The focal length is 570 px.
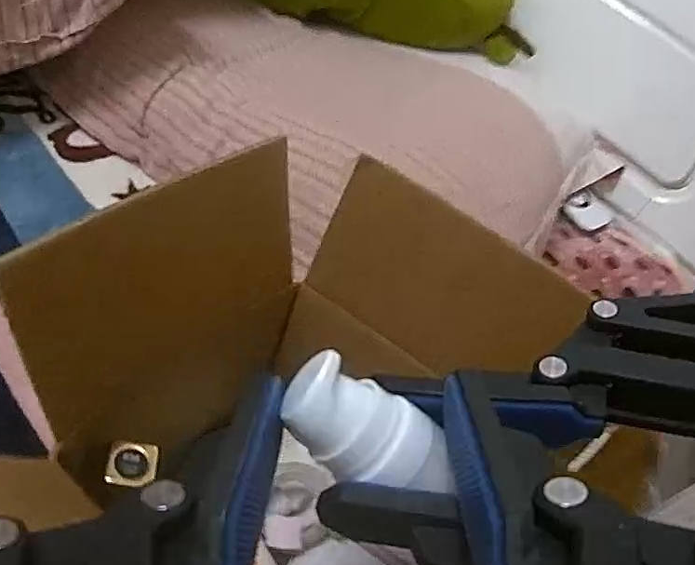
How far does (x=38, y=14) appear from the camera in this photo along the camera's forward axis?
0.358m

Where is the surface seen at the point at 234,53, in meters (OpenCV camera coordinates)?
(-0.101, -0.201, 0.471)

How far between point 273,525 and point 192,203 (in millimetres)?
152

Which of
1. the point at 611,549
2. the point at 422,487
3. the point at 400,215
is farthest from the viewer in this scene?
the point at 400,215

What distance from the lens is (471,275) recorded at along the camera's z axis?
220mm

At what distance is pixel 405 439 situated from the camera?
0.111 metres

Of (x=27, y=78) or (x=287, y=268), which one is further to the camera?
(x=27, y=78)

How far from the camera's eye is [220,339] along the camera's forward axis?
0.231 m

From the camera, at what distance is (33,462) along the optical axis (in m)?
0.151

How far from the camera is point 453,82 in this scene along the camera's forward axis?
507 millimetres

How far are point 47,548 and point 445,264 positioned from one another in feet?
0.591

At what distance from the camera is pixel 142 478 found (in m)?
0.186

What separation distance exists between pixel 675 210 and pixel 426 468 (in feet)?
2.050

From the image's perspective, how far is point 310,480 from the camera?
0.263 m

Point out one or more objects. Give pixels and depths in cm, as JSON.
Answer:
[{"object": "open cardboard box", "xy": [143, 289], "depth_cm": 18.1}, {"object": "white pump bottle", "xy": [367, 428], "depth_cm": 10.9}]

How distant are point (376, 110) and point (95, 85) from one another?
0.799 ft

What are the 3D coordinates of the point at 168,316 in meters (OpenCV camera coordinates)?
(-0.064, 0.013, 0.197)

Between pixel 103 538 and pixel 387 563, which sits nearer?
pixel 103 538
